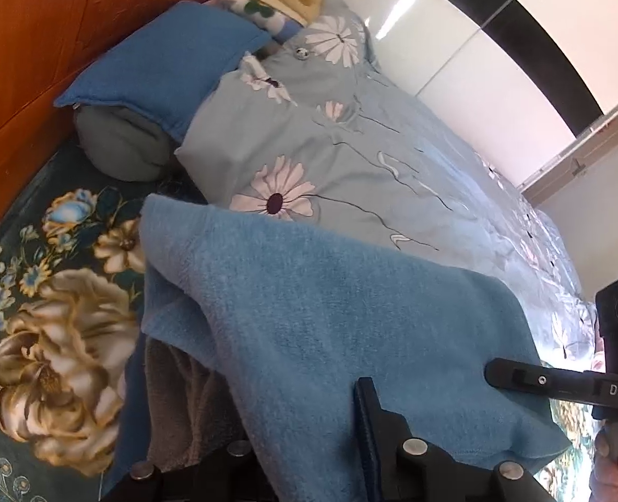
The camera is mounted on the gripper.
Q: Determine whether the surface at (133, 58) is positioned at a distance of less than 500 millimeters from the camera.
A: yes
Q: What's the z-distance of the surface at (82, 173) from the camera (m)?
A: Looks like 0.373 meters.
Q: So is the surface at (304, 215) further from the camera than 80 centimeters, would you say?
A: no
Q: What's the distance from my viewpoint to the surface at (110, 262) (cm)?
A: The camera is 33.1 centimeters from the surface at (110, 262).
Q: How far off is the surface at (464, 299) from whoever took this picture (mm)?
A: Its depth is about 177 millimeters.
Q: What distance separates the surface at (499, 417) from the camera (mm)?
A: The surface at (499, 417) sits about 127 millimeters away.
